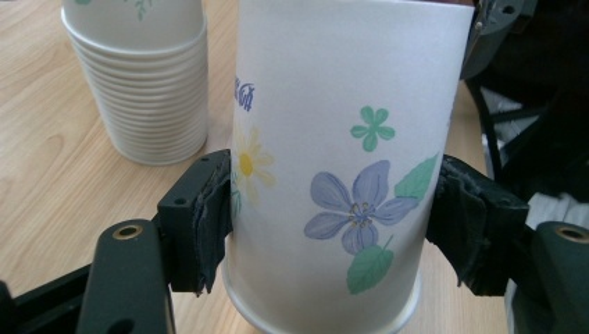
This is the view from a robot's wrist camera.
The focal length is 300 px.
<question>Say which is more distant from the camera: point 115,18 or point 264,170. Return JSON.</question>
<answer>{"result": "point 115,18"}</answer>
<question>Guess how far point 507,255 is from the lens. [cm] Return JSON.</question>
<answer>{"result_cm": 7.2}</answer>
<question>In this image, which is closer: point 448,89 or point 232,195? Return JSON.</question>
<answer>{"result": "point 448,89"}</answer>
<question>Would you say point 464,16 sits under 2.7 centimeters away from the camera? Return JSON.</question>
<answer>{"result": false}</answer>
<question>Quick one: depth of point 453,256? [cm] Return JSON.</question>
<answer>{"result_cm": 8.4}</answer>
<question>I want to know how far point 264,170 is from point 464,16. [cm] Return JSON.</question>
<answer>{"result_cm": 5.3}</answer>
